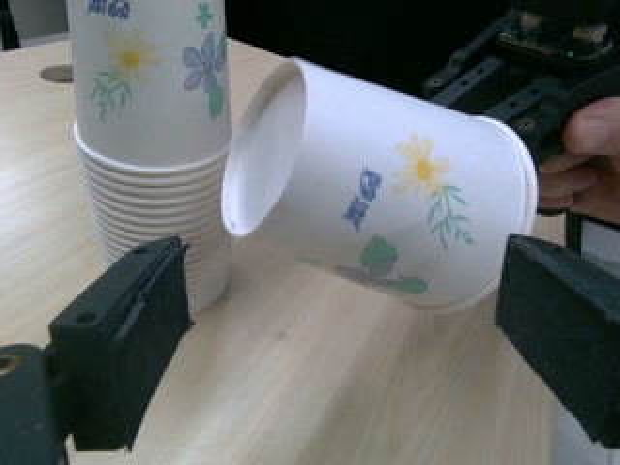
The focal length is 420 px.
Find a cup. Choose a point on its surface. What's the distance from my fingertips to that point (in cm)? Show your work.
Where the fingertips would meet: pixel (338, 260), depth ≈ 11.4 cm
Cup: pixel (380, 183), depth ≈ 11.3 cm
Forward = object depth − fingertip depth = 11.3 − 11.4 = -0.1 cm
Right of the fingertips ≈ 1.1 cm
Down from the fingertips ≈ -2.1 cm
Straight-line distance = √(forward² + right² + down²) = √((-0.1)² + 1.1² + (-2.1)²) = 2.4 cm
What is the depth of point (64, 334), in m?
0.063
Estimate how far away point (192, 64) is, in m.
0.158
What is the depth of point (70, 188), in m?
0.309
